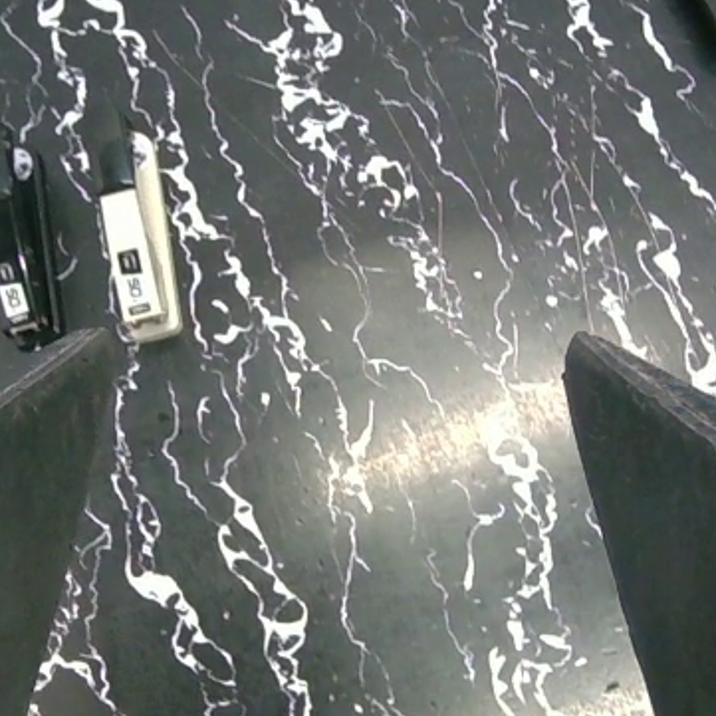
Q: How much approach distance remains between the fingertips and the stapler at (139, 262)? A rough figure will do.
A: 22 centimeters
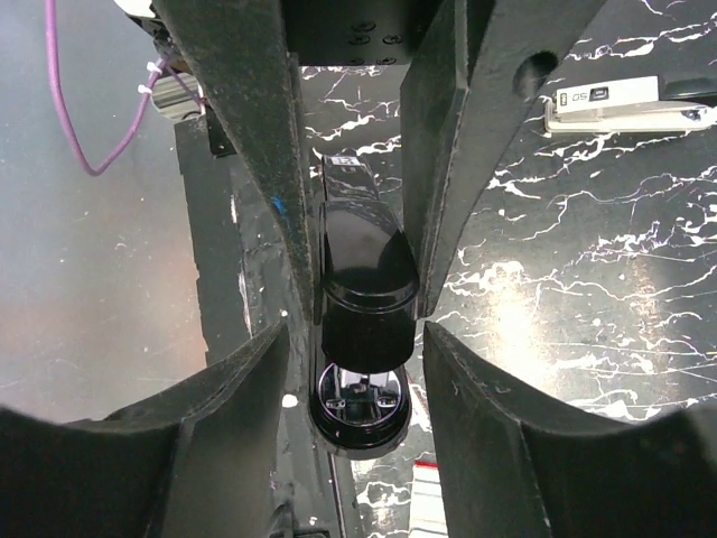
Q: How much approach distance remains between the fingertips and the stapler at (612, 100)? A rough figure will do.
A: 29 centimeters
